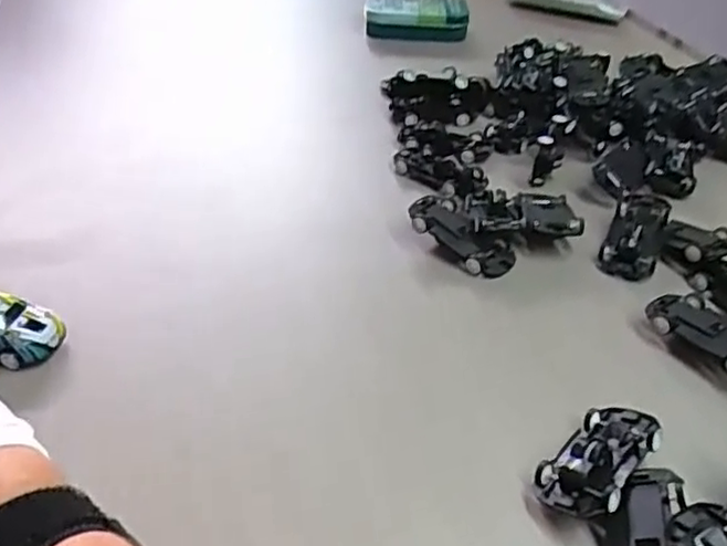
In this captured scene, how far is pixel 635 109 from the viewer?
52.4cm

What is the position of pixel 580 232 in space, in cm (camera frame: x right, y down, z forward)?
(12.2, -2.3, 41.4)

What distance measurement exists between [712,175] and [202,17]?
2.679 feet

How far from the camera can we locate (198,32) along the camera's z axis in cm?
109.2

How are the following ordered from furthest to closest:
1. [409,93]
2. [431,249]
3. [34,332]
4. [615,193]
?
[409,93] > [615,193] > [431,249] > [34,332]

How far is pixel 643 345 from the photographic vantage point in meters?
0.360

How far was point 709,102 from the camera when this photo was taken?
543mm

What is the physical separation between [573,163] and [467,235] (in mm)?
123

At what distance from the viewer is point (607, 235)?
1.369 ft

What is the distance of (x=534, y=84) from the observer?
0.542 metres

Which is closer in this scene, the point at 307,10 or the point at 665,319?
the point at 665,319

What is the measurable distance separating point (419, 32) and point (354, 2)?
0.369 m

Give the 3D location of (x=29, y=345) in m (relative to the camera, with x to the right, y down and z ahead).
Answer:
(-0.148, 0.032, 0.328)

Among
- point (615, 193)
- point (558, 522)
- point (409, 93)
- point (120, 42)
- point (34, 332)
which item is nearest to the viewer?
point (558, 522)

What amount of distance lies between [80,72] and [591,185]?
834 millimetres

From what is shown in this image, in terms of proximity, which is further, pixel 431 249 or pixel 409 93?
pixel 409 93

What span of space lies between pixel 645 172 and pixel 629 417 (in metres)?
0.219

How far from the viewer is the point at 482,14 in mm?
766

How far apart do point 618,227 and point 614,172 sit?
59mm

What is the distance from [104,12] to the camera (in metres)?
0.937

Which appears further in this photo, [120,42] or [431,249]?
[120,42]

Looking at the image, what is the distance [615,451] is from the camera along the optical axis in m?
0.292

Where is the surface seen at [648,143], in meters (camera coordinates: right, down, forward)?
(0.190, -0.087, 0.493)
